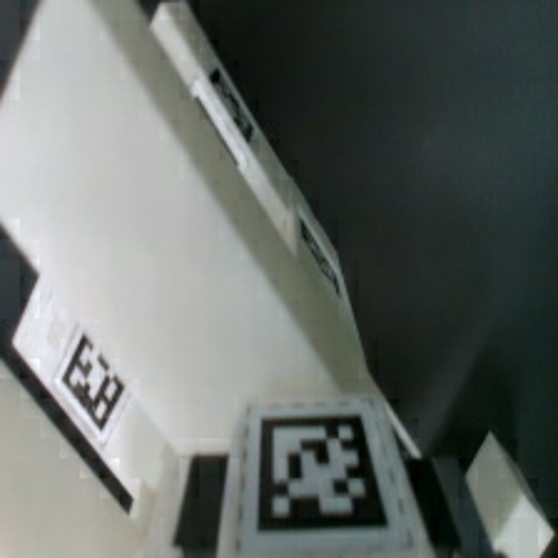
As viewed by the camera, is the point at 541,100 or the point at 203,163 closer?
the point at 203,163

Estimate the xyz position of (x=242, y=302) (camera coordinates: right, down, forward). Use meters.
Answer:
(-0.009, 0.003, 0.084)

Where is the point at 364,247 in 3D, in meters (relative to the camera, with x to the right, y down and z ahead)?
(0.038, -0.007, 0.183)

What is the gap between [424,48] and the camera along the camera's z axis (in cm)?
16.8

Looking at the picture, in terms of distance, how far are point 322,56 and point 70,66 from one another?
11.3cm

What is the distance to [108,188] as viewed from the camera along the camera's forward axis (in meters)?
0.079

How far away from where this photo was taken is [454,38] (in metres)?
0.168

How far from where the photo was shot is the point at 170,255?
0.082 meters

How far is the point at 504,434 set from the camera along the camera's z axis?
20.3 cm

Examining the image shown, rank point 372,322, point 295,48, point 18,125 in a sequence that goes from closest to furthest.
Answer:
point 18,125
point 295,48
point 372,322

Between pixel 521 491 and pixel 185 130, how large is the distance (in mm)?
172

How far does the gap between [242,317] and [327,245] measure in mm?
92

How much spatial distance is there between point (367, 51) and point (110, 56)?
120mm

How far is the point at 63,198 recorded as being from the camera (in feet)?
0.260

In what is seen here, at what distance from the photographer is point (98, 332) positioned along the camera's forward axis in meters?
0.085

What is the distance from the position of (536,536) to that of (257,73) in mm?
170

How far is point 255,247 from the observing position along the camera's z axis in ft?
0.284

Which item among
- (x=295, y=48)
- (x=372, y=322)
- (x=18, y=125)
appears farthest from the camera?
(x=372, y=322)

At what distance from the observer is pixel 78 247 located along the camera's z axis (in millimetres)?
81

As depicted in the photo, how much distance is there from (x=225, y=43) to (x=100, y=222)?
9.9 cm

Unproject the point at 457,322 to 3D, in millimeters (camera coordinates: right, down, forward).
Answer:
(84, 13, 191)

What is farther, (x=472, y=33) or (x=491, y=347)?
(x=491, y=347)

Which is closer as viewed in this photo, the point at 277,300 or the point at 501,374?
the point at 277,300
